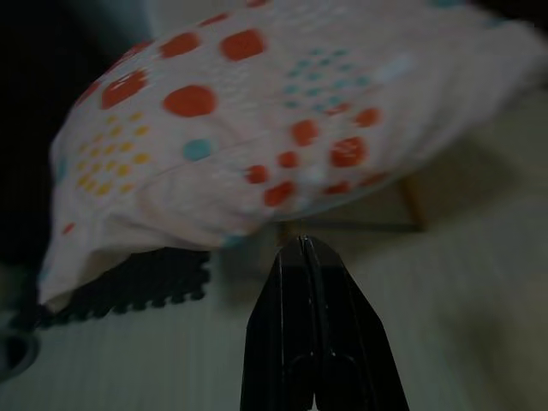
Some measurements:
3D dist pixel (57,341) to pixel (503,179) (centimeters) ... 124
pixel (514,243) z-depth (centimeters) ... 82
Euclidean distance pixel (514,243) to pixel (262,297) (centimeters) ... 93
